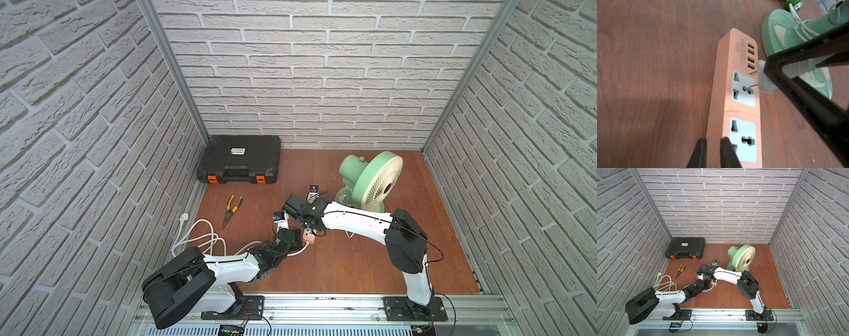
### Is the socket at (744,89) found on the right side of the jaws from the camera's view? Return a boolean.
True

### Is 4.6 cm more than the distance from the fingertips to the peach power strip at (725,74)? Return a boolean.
False

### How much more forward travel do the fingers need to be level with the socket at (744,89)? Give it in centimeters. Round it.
6

